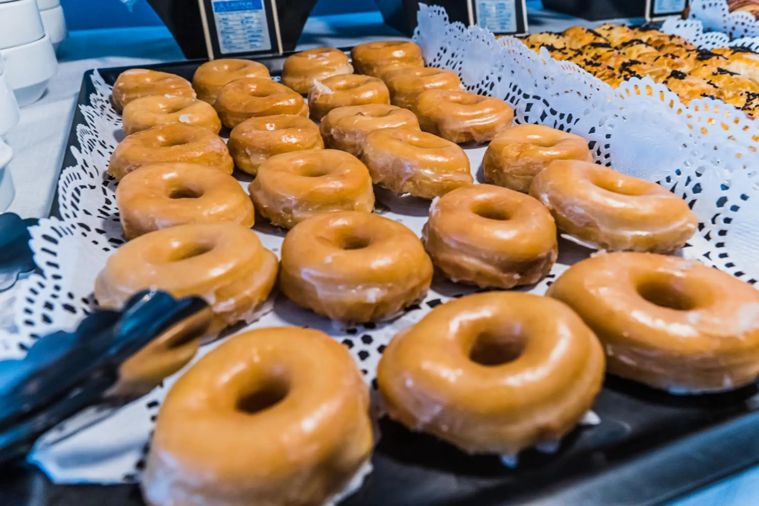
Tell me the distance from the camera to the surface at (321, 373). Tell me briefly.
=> The surface at (321, 373) is at a depth of 27.4 centimeters.
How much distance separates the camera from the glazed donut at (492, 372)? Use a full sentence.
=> The camera is separated from the glazed donut at (492, 372) by 27.4 centimeters.
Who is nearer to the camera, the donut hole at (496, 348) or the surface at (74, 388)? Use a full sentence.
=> Between the donut hole at (496, 348) and the surface at (74, 388), the lens is nearest to the surface at (74, 388).
